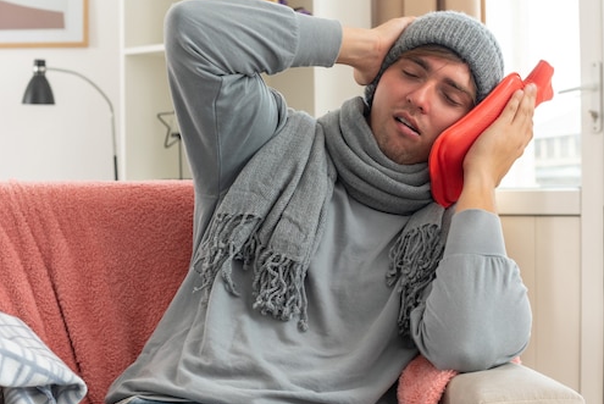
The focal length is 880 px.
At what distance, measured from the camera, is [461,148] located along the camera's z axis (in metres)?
1.47

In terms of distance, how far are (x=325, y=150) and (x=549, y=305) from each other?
1058 mm

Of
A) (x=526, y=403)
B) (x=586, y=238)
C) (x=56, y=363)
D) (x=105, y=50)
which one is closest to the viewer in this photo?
(x=526, y=403)

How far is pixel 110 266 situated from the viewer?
5.36 ft

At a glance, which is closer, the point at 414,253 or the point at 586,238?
the point at 414,253

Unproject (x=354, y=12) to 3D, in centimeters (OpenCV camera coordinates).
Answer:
(16, -56, 261)

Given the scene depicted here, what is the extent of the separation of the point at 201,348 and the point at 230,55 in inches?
18.6

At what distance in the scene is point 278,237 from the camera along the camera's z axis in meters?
1.44

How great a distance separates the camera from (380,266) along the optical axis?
4.85ft

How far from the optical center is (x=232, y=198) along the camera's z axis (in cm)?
147

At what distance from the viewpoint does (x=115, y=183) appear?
1.70m

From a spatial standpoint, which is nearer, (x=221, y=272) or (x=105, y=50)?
(x=221, y=272)

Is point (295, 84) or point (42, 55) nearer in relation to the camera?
point (295, 84)

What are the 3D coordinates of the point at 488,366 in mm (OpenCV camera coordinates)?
(276, 243, 1292)

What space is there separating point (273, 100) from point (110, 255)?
0.42m

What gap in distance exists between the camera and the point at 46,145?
3.40 m

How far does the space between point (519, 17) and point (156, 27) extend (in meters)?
1.30

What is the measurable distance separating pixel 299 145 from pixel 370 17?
1216 millimetres

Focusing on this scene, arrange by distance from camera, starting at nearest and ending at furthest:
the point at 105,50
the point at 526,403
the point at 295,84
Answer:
the point at 526,403
the point at 295,84
the point at 105,50

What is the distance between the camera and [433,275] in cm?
144

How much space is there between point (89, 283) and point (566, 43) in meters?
1.49

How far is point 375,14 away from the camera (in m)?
2.70

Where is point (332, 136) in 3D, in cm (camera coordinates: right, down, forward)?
(6, -12, 159)
